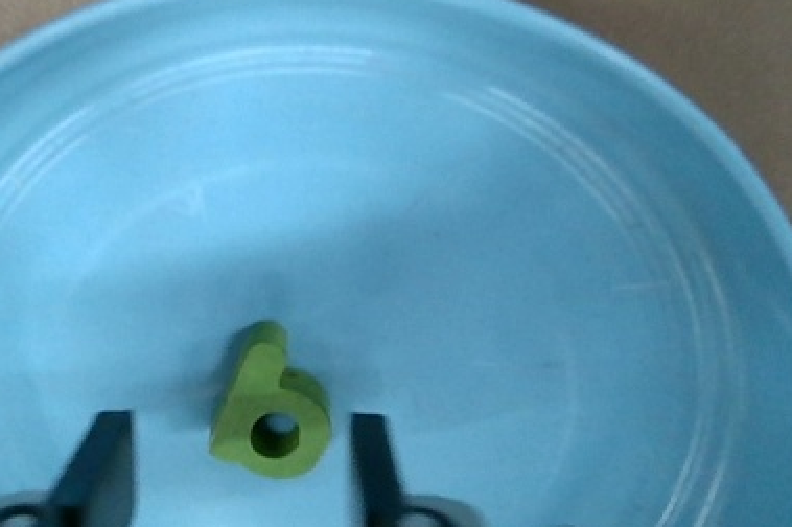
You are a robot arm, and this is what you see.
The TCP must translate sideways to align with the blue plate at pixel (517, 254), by 2 in to the right.
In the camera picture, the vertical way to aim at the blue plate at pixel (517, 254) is up.
